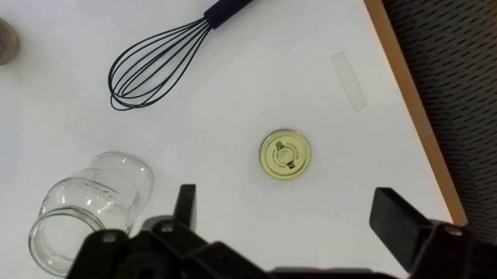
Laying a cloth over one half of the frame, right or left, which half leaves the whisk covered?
left
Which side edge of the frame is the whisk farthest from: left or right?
right
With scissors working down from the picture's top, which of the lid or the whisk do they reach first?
the whisk
